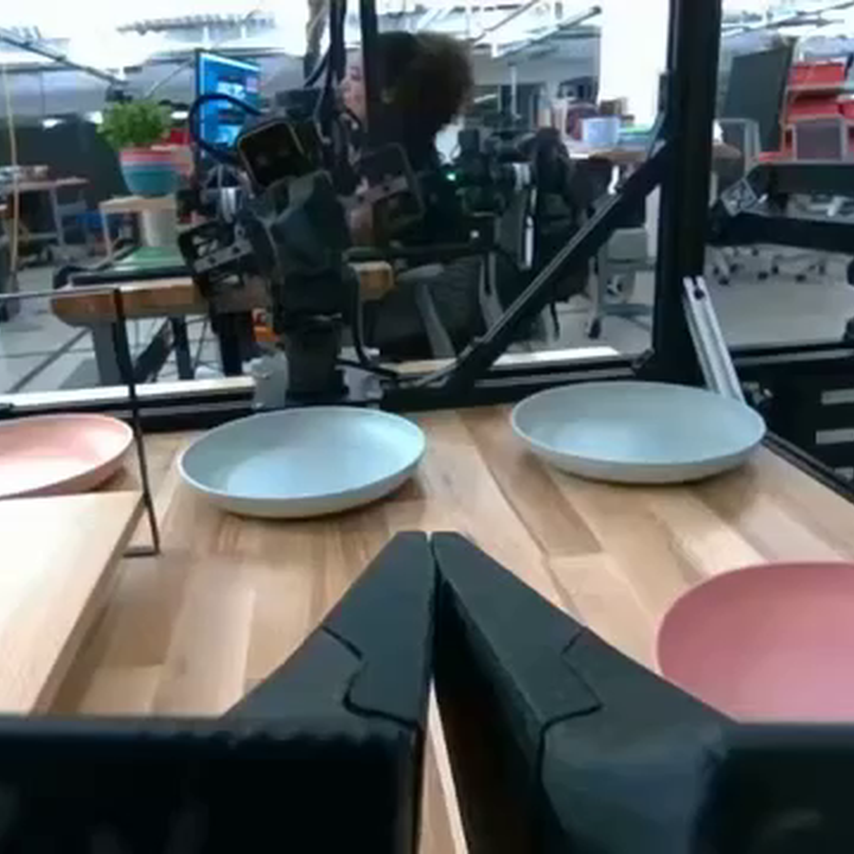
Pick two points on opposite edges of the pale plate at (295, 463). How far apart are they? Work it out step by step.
True size ≈ 18.4 cm
Edge pixels: (179, 463), (416, 463)
Size in pixels = 416 - 179 = 237 px
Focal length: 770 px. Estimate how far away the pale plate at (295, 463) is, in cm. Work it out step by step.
Distance = focal length · true size / size in pixels = 770 · 18.4 / 237 = 59.8 cm
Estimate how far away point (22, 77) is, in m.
4.493
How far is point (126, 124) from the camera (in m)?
2.320
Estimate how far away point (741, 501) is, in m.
0.527
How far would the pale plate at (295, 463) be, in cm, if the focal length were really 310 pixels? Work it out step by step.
Distance = focal length · true size / size in pixels = 310 · 18.4 / 237 = 24.1 cm
